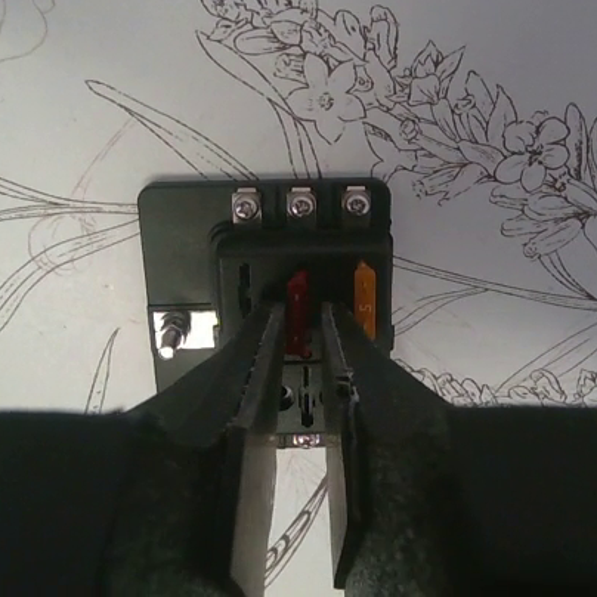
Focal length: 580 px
what's the forward distance to the yellow fuse located at 362,272 from the fingertips along the approach axis
0.010 m.
tool tip to the red fuse located at 297,287, distance please
0.008 m.
How far left/right must the TCP travel to sit in line with the yellow fuse located at 362,272?
0.019 m right.
